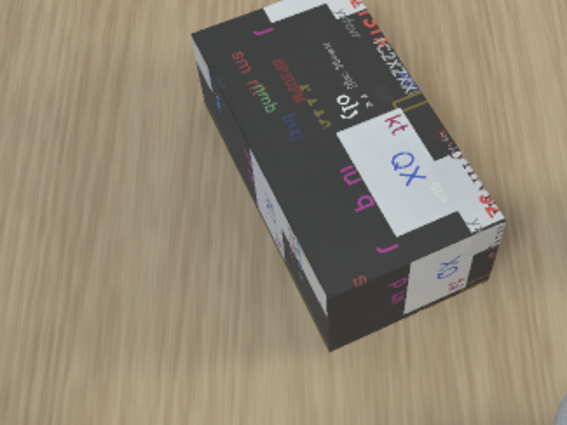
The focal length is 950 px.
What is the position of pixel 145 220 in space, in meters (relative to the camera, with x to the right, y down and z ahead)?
(-0.074, 0.004, 0.518)

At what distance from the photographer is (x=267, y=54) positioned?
0.488m

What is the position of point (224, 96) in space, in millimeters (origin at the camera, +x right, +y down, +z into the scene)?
(-30, -58, 476)

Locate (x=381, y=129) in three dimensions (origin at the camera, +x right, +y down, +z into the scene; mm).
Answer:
(48, -40, 461)

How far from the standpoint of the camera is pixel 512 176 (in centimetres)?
52.0

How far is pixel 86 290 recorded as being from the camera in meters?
0.499

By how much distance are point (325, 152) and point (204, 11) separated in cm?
17.9

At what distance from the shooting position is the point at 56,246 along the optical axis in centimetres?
51.3

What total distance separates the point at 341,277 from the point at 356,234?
0.023 metres

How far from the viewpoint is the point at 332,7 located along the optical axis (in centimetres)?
50.1

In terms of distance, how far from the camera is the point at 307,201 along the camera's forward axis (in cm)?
44.3

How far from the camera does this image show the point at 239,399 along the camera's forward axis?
466 millimetres

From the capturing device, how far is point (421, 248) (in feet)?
1.405

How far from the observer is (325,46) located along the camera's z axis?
48.9cm
